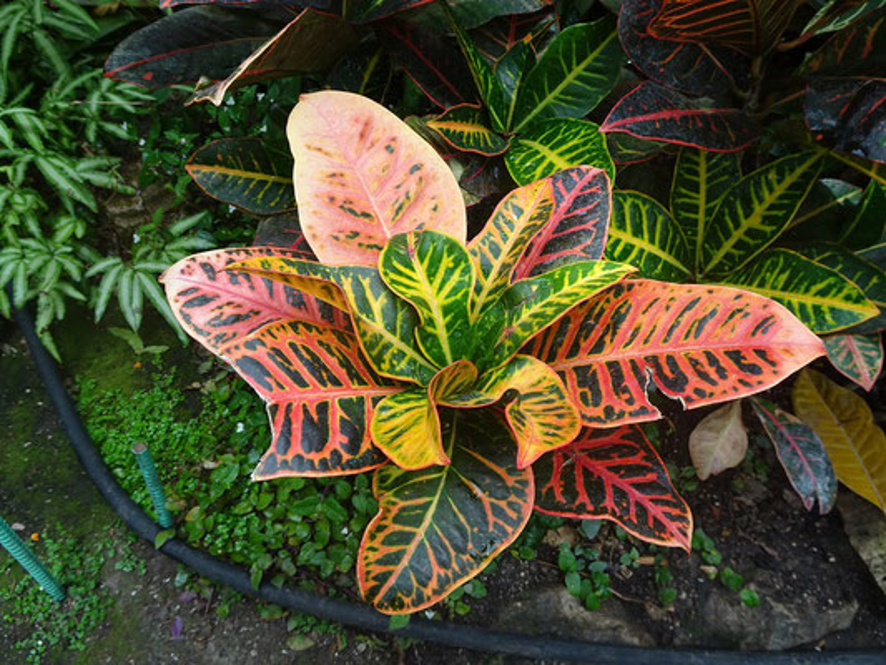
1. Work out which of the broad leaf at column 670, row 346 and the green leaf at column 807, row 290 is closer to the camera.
Of the broad leaf at column 670, row 346 and the green leaf at column 807, row 290, the shallower in depth is the broad leaf.
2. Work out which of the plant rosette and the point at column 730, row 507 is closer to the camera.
Of the plant rosette and the point at column 730, row 507, the shallower in depth is the plant rosette.
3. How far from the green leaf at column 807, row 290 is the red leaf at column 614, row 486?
The red leaf at column 614, row 486 and the green leaf at column 807, row 290 are 22.3 cm apart.
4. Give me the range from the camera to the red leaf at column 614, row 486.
The z-distance from the camera to the red leaf at column 614, row 486 is 65.9 cm.
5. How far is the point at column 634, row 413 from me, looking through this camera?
The image puts the point at column 634, row 413 at a depth of 58.1 cm.
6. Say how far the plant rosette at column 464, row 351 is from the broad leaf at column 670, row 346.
A string stretched from the plant rosette at column 464, row 351 to the broad leaf at column 670, row 346 would measure 13.9 cm.
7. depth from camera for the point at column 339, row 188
Along the camera's viewing axis, the point at column 339, row 188 is 64.1 cm out.
